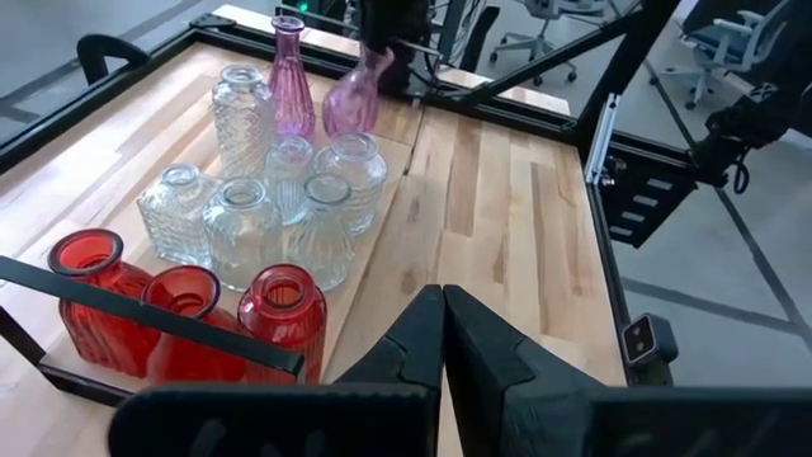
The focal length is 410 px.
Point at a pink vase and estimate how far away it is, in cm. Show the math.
Position in the image: (350, 99)
Opposite edges: (334, 86), (376, 97)
Size in pixels = √((376 − 334)² + (97 − 86)²) = 43 px
Real size ≈ 4.8 cm
Distance = focal length × real size / size in pixels = 410 × 4.8 / 43 = 45.8 cm
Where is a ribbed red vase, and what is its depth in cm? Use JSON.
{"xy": [182, 291], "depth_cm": 25.5}
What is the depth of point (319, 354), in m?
0.268
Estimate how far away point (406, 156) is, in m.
0.559
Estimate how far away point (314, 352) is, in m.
0.249
